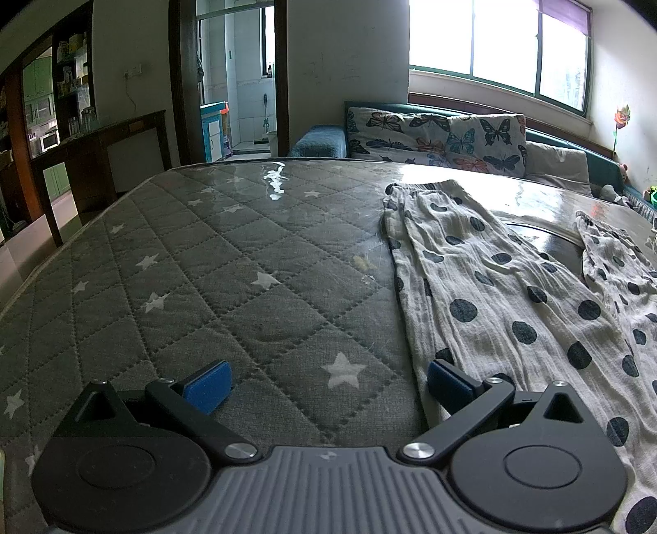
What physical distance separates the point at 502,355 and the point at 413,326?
0.188 ft

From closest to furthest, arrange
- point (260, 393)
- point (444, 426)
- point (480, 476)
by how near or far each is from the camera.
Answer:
point (480, 476) → point (444, 426) → point (260, 393)

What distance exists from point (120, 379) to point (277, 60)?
2079 millimetres

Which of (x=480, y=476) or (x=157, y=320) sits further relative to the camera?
(x=157, y=320)

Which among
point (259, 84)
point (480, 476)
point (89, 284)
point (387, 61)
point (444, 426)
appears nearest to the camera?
point (480, 476)

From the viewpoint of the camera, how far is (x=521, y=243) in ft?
0.90

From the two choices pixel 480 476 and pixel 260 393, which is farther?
pixel 260 393

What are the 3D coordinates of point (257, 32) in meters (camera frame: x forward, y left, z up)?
(2.826, 0.940, 3.316)

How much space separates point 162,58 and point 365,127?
5.243 feet

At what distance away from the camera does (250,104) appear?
3.35 metres

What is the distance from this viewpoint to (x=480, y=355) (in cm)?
15.6

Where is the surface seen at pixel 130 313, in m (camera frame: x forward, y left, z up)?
(0.196, 0.151, -0.019)

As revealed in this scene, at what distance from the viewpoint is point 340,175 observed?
0.44 meters

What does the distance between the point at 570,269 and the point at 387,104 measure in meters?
1.77

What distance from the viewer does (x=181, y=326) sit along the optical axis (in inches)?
7.39

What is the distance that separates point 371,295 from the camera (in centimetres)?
21.1

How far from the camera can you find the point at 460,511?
0.04 metres

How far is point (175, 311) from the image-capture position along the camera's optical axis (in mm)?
199

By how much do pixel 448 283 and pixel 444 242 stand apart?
0.07 meters

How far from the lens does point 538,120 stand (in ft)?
6.33

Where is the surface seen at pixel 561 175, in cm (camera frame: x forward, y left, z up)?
(148.1, -153.0, 74.6)

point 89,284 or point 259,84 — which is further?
point 259,84

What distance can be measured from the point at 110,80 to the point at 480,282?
2812 mm
